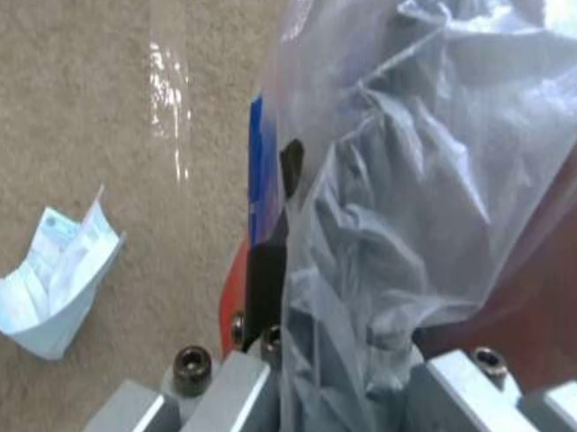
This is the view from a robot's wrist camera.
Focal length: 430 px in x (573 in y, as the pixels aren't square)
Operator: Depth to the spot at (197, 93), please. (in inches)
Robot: About 18.8 in.
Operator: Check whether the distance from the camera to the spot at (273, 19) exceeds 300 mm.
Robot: Yes.
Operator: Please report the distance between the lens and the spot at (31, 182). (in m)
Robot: About 0.376 m.
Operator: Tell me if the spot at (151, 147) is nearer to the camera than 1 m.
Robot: Yes.
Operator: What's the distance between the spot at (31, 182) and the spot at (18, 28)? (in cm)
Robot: About 13.1 cm.
